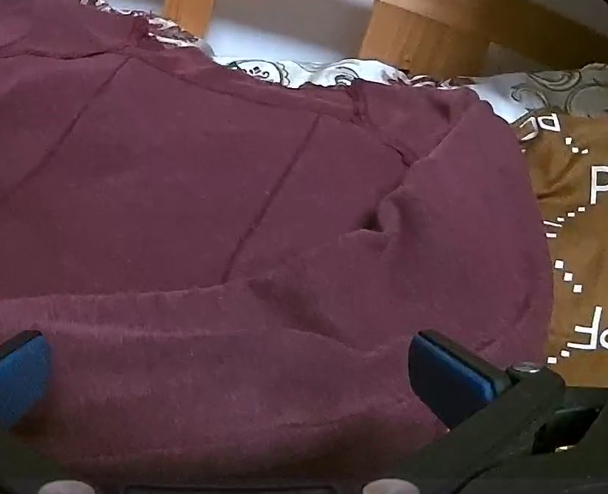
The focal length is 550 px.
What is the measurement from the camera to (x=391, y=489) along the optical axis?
60mm

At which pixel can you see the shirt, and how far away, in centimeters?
(113, 172), 27.1 centimeters

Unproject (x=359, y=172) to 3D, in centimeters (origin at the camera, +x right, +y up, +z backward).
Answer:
(3.1, 4.1, -30.6)

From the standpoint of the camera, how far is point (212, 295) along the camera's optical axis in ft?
0.779

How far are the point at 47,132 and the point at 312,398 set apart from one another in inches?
7.88

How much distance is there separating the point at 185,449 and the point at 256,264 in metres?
0.102

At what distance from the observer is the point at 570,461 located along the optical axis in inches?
2.48

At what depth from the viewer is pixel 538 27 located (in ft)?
1.551

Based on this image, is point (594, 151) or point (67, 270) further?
point (594, 151)

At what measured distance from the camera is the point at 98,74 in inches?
12.68

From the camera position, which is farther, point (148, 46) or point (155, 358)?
point (148, 46)

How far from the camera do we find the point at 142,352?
20.2cm

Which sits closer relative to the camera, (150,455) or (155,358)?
(150,455)

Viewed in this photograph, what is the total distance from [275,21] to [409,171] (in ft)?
0.924

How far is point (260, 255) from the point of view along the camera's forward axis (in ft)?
0.855

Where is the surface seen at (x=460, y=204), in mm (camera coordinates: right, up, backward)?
(81, 21, -277)

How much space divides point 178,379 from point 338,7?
40.4cm

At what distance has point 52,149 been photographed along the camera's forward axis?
10.62 inches
